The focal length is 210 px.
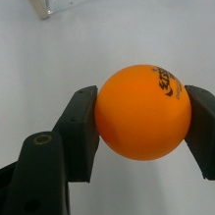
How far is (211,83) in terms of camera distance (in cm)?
18.7

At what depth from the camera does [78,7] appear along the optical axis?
0.217 m

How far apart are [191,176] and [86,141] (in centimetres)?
14.0

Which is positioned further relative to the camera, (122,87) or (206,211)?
(206,211)

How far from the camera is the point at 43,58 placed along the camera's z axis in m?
0.217

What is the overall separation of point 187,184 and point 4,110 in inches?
7.29

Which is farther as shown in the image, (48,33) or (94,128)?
(48,33)

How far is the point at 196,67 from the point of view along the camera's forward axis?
19.1 centimetres

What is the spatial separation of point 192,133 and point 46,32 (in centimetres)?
18.3

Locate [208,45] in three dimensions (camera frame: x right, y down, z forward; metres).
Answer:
(0.094, -0.058, 0.191)

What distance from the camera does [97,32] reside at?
210 mm

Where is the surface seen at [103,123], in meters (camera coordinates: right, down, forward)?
(-0.001, 0.007, 0.090)

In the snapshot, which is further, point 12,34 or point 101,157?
point 12,34

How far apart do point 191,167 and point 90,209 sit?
0.322 ft

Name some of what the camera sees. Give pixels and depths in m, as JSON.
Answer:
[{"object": "orange ball", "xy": [143, 111], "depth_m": 0.083}]

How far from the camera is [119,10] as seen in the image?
20.9 centimetres

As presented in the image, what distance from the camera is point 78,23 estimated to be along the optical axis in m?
0.215

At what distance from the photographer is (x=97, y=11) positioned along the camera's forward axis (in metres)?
0.213
